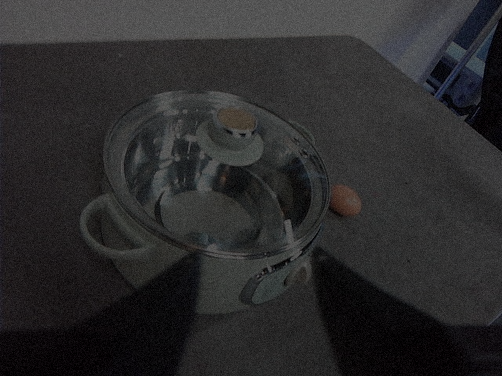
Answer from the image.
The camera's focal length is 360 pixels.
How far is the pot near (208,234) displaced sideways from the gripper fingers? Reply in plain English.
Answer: From here, 60 millimeters left.
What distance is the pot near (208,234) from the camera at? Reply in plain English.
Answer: Roughly 442 millimeters from the viewpoint.
